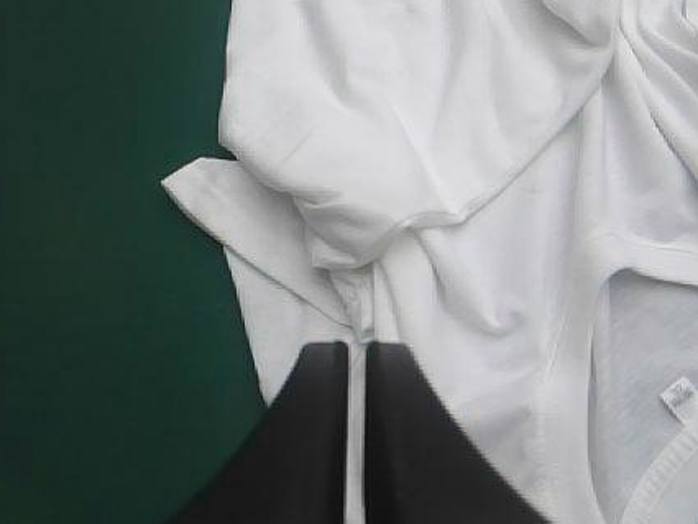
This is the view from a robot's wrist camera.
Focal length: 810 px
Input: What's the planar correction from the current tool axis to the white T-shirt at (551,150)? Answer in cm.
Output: right by 11.0 cm, down by 6.5 cm
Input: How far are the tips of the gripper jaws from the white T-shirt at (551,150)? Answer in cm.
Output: 34.4 cm
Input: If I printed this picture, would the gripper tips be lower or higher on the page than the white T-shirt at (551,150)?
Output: lower
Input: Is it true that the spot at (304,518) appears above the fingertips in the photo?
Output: no
